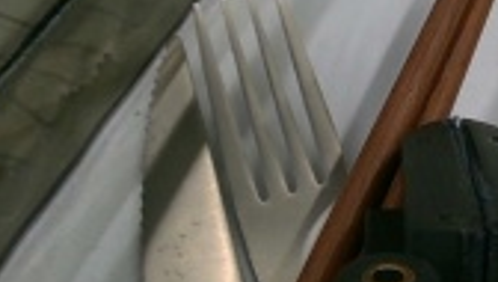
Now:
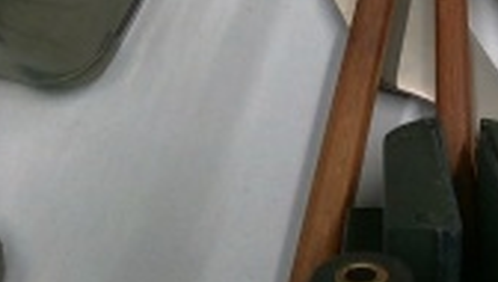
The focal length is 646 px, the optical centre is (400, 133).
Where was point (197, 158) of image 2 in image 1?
out of view
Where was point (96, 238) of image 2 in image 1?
out of view
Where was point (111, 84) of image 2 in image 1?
out of view
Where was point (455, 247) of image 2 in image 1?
on the gripper
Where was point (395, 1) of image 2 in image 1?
out of view
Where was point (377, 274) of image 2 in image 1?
on the gripper
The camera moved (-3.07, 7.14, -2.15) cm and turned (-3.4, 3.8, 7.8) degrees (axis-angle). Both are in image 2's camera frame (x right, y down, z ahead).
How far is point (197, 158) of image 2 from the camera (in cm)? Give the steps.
Match in image 1: out of view, so can't triangulate
Estimated depth ≈ 12.0 cm
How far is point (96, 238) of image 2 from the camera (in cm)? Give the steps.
Match in image 1: out of view, so can't triangulate
Estimated depth ≈ 11.3 cm
